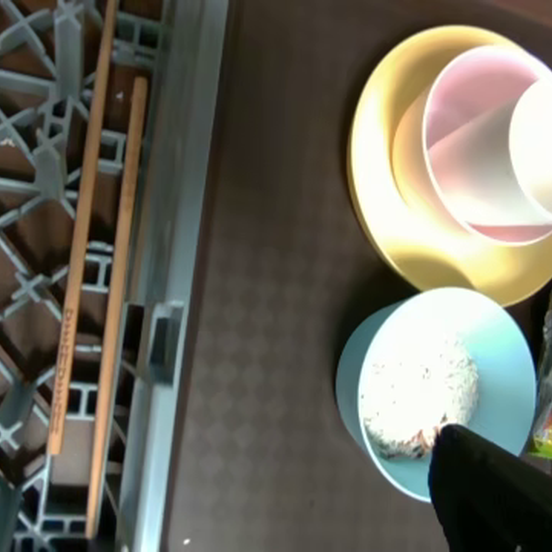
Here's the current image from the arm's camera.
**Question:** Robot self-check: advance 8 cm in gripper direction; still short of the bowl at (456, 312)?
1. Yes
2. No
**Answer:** 1. Yes

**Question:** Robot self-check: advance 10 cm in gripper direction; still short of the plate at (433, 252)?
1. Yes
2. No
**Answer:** 1. Yes

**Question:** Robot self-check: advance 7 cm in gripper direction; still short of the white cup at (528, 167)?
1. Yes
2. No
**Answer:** 1. Yes

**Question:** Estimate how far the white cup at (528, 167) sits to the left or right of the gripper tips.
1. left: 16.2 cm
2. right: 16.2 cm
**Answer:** 2. right: 16.2 cm

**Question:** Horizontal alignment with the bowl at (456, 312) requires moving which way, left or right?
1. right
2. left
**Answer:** 1. right

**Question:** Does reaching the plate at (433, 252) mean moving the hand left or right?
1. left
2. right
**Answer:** 2. right

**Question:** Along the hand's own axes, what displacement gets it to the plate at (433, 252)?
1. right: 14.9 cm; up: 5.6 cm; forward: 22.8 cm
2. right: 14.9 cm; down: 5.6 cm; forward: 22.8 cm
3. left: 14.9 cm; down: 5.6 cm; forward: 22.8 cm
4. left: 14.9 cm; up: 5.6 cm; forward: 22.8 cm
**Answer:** 2. right: 14.9 cm; down: 5.6 cm; forward: 22.8 cm

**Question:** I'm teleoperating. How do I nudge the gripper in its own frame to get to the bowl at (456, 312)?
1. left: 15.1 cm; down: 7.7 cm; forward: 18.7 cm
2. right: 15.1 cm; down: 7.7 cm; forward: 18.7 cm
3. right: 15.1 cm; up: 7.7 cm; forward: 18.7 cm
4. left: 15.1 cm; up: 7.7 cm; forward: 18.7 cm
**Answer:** 2. right: 15.1 cm; down: 7.7 cm; forward: 18.7 cm

